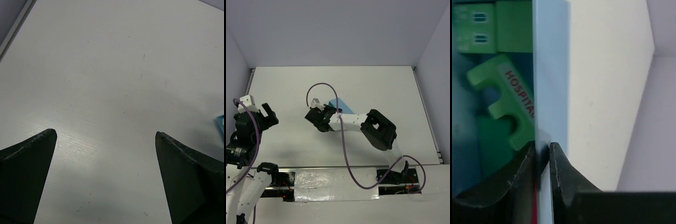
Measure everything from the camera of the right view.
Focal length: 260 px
Q: The green notched piece lettered HOSPITAL @ (508, 100) sideways from the fingers: how far? A rough figure will do.
A: left 2cm
Q: Give the lateral move that would center the gripper on the green windowed block @ (476, 26). A rough figure will do.
A: left 4cm
Q: how much distance between gripper fingers and the light blue tray @ (553, 57)
A rough figure will do.
A: 5cm
Q: What's the distance to the green windowed block @ (476, 26) from the camera position? A rough figure will do.
A: 15cm
Q: What advance is still needed to bring the fingertips level with the green notched piece lettered HOSPITAL @ (508, 100)? A rough figure will do.
A: 3cm
